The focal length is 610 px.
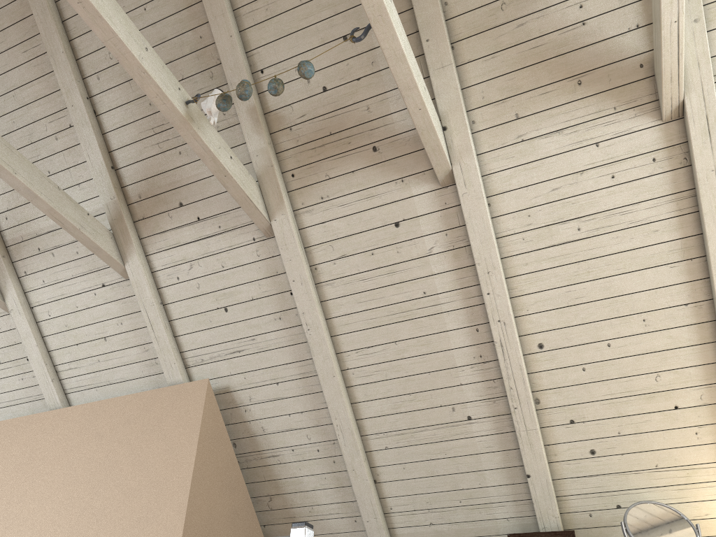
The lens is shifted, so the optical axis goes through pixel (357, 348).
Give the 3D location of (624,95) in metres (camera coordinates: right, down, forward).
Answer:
(0.70, -0.66, 1.62)

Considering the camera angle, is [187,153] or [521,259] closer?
[521,259]

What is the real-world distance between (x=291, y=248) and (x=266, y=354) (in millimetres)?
404

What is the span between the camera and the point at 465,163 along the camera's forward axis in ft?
5.73

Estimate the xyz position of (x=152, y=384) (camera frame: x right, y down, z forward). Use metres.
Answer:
(-0.79, 0.14, 2.36)

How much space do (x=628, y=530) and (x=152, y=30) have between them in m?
2.08

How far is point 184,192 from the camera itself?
208cm

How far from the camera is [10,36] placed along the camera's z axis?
2.10 metres

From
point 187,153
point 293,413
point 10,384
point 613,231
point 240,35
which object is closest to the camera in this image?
point 613,231

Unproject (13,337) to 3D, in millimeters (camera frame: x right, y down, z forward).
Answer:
(-1399, -45, 2498)

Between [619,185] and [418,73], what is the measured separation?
627 millimetres

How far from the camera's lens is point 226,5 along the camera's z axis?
1820 millimetres

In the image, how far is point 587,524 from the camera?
199 centimetres

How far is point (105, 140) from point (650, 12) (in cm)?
170

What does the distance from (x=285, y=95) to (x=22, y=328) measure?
141 cm

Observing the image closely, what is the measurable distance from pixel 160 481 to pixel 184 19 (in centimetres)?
148

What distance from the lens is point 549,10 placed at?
63.4 inches

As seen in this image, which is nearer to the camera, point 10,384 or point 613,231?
point 613,231

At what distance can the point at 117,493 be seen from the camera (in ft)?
6.90

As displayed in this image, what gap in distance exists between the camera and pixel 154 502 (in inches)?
79.5

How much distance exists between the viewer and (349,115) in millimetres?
1842

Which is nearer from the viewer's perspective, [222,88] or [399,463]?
[222,88]

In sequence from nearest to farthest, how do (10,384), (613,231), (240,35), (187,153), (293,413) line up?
(613,231) < (240,35) < (187,153) < (293,413) < (10,384)
